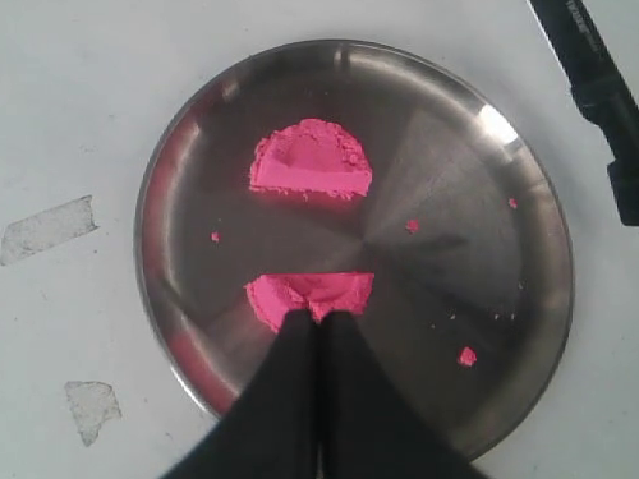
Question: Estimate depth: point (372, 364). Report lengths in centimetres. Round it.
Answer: It's about 10 centimetres away.

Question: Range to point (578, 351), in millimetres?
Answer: The camera is 392 millimetres from point (578, 351).

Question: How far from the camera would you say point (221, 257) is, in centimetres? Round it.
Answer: Its depth is about 35 centimetres.

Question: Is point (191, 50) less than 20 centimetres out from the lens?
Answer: No.

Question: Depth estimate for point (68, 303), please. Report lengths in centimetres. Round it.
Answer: Somewhere near 33 centimetres.

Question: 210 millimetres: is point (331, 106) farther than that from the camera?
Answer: Yes.

